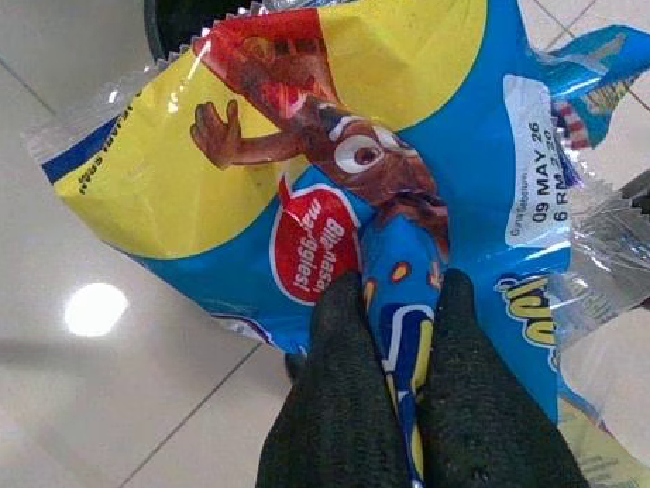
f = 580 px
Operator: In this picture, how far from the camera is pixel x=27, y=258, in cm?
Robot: I'd estimate 71.8 cm.
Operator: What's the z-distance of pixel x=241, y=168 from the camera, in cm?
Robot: Its depth is about 9.6 cm.
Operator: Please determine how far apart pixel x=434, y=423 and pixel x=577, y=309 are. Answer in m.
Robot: Approximately 0.085 m.
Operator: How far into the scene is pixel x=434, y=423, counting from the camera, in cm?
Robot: Close to 6.1 cm.
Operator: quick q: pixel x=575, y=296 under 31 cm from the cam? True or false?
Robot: True.
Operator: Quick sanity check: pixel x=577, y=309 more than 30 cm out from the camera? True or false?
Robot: False.
